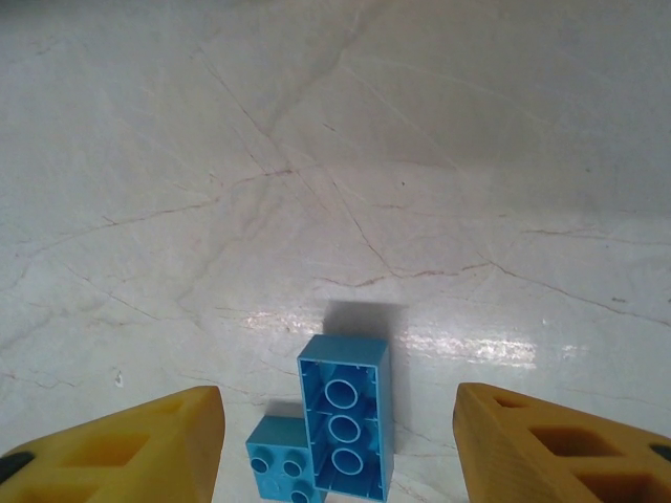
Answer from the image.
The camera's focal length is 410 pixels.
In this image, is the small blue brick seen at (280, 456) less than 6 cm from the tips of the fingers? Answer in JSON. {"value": false}
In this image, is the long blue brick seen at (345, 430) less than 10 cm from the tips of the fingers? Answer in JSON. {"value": true}
